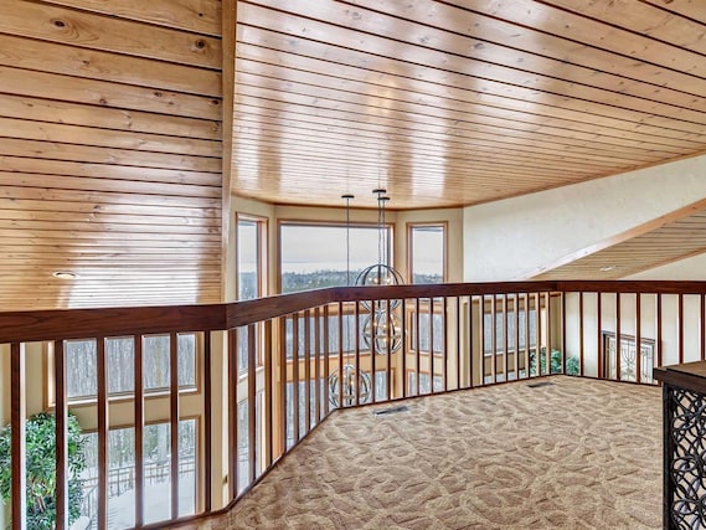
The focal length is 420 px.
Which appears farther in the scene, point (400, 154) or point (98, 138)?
point (400, 154)

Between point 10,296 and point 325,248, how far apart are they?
458cm

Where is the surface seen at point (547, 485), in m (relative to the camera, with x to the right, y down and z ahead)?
(1.03, 1.17, 2.28)

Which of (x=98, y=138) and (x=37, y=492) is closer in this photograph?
(x=98, y=138)

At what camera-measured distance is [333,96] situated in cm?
252

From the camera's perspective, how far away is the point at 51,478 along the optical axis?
477cm

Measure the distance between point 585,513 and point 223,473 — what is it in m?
5.33

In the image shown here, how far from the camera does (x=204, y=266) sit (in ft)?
14.8

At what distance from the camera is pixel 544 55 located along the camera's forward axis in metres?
2.15

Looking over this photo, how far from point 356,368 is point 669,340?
725cm

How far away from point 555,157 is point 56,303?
5993 mm

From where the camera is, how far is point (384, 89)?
97.1 inches

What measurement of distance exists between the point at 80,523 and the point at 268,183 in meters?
4.70

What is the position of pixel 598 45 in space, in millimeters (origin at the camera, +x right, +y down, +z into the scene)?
(1183, -1061, 2085)

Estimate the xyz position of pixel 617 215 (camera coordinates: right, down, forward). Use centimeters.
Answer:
(301, -57, 494)

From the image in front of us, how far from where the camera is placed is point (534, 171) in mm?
4767

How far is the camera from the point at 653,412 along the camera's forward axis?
330cm

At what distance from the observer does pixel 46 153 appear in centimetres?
233

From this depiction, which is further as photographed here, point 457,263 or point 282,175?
point 457,263

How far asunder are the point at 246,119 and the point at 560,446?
9.78ft

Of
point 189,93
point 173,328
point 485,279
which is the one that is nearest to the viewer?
point 173,328

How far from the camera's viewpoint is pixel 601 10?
183cm

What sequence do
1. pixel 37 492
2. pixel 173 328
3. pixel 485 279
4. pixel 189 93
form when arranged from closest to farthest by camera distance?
pixel 173 328 → pixel 189 93 → pixel 37 492 → pixel 485 279
